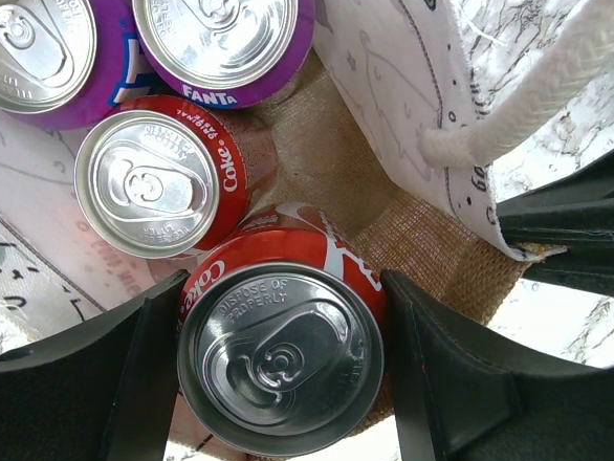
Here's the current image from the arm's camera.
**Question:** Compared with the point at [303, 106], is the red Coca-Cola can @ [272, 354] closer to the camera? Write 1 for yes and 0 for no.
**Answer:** 1

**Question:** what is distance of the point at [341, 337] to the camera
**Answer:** 0.106m

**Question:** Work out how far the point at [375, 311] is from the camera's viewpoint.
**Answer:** 0.114m

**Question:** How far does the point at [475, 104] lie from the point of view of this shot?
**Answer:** 0.109m

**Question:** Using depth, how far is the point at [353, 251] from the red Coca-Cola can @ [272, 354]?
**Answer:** 0.038m

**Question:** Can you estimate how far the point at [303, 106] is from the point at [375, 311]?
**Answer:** 0.169m

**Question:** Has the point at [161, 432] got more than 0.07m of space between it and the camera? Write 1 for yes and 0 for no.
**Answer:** 1

